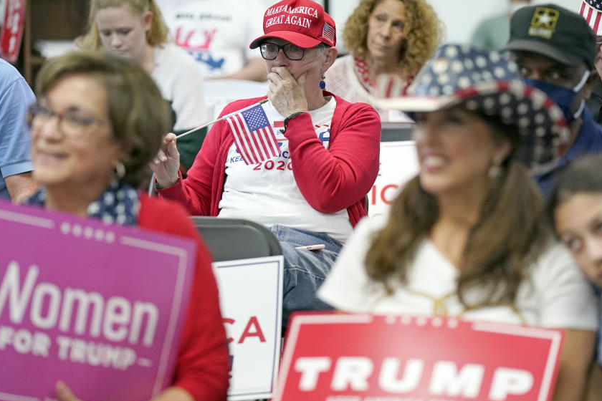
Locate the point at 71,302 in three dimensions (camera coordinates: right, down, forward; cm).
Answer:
(-42, 19, 344)

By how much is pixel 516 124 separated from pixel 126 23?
601cm

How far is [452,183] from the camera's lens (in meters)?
3.71

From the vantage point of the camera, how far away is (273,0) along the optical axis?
15.6 m

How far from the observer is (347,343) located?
358cm

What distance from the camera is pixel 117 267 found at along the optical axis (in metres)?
3.47

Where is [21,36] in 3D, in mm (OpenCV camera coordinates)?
(-1930, -1129, 12886)

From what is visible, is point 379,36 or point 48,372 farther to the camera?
point 379,36

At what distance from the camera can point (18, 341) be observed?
3.41 meters

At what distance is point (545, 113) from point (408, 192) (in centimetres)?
45

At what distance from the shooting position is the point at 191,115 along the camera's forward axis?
9.93 meters

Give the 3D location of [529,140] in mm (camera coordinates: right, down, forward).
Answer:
(459, -120, 3744)

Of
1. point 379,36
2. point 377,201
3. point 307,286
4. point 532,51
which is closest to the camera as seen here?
point 532,51

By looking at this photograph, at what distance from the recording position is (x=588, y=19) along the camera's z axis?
270 inches

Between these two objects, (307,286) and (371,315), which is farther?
(307,286)

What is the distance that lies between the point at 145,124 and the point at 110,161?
0.11 meters

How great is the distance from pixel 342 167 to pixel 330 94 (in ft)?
2.61

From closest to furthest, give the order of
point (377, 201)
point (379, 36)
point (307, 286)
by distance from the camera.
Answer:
1. point (307, 286)
2. point (377, 201)
3. point (379, 36)

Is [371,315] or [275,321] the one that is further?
[275,321]

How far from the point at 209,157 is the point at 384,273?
10.9 feet

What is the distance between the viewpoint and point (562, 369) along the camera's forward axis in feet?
11.9

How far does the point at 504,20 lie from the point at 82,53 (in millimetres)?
11614

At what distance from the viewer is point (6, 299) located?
134 inches
